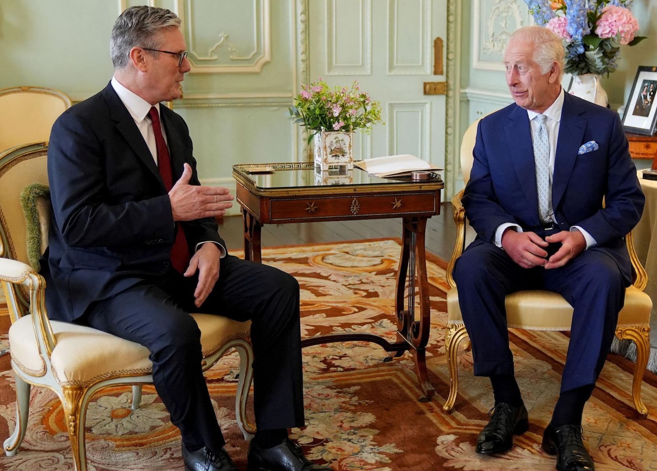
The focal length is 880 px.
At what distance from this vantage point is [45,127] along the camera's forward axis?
5660 millimetres

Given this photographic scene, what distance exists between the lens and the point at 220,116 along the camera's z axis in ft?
20.5

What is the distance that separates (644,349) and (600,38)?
1.80 metres

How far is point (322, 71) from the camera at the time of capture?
6.38 m

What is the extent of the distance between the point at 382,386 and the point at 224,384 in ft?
1.91

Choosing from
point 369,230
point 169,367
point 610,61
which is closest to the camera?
point 169,367

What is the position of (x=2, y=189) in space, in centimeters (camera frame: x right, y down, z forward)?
(-92, -13, 252)

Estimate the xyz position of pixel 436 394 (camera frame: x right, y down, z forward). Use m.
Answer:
(0.38, 0.56, 3.09)

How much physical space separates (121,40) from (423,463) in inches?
59.3

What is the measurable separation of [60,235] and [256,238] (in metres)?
0.74

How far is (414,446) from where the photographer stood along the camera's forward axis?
2698 millimetres

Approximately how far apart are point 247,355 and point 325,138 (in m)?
0.88

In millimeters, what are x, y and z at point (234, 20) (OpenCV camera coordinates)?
(-651, -1500, 6122)

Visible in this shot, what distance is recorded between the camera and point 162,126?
2.67m

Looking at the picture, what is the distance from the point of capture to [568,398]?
103 inches

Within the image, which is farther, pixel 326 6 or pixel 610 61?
pixel 326 6

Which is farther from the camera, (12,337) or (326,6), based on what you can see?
(326,6)

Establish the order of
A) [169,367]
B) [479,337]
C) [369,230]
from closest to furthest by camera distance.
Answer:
[169,367] < [479,337] < [369,230]

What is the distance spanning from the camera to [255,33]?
6.19 m

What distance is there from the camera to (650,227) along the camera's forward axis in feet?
10.9

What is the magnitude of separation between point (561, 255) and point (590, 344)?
11.6 inches

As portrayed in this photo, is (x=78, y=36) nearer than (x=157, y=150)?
No

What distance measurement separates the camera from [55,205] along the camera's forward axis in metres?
2.45
